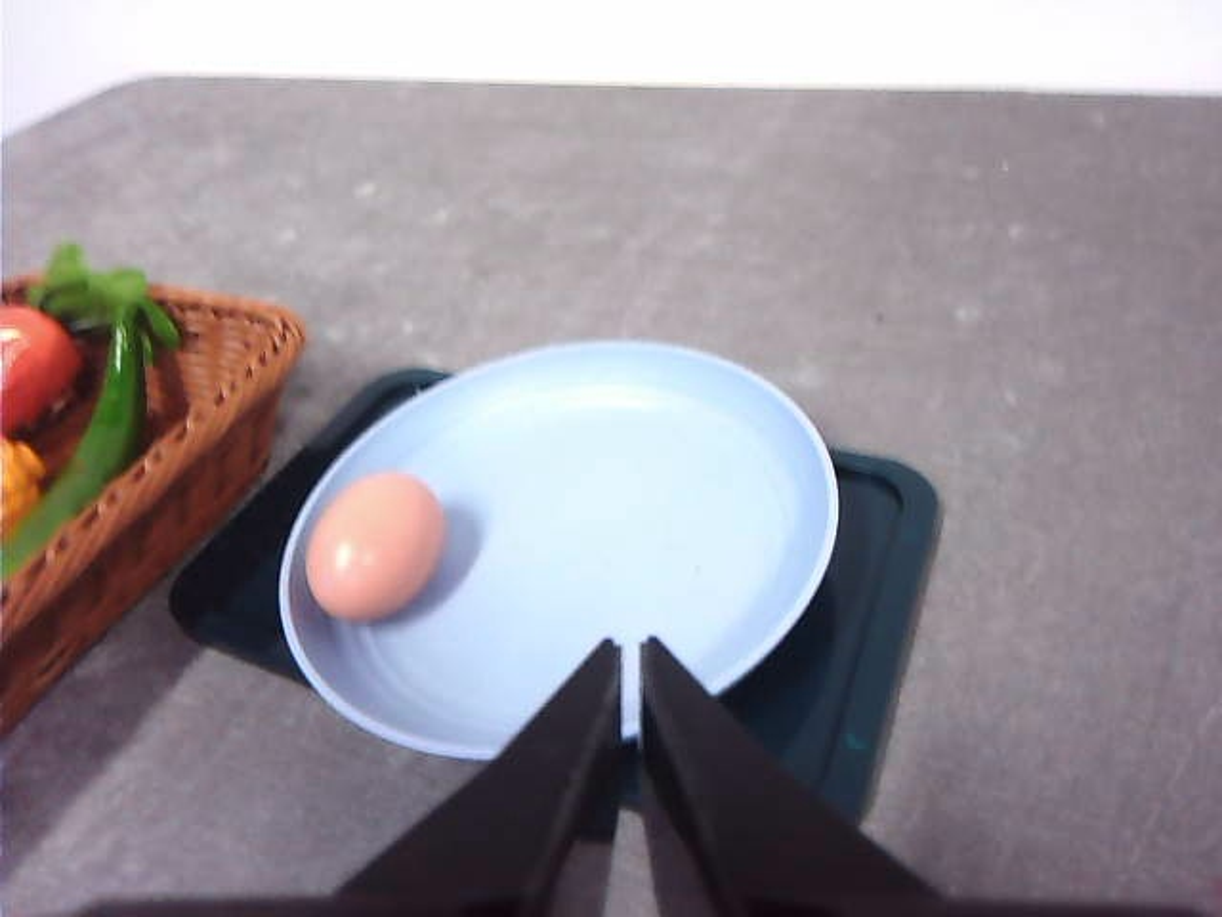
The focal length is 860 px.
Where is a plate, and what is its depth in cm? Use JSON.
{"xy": [634, 491], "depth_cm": 34.1}
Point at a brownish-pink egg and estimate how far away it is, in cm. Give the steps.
Pixel: (379, 535)
Edge pixels: (319, 601), (430, 491)
Size in the image = √((430 - 319)² + (601 - 491)²) = 156 px
Actual size ≈ 5.4 cm
Distance from the camera = focal length × actual size / size in the image = 860 × 5.4 / 156 = 29.8 cm
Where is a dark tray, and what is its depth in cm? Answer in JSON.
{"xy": [816, 702], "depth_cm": 27.1}
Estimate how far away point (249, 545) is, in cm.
35.1
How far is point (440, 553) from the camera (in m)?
0.32
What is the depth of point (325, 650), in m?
0.29
